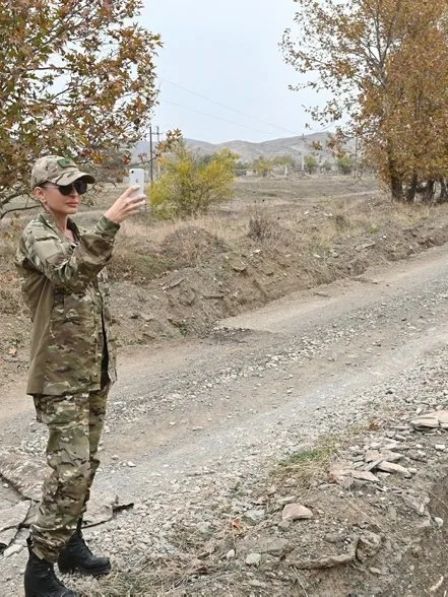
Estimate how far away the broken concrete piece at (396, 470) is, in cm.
443.0
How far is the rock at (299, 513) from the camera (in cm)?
385.5
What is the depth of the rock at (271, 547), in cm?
355.7
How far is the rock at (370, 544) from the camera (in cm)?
369.5
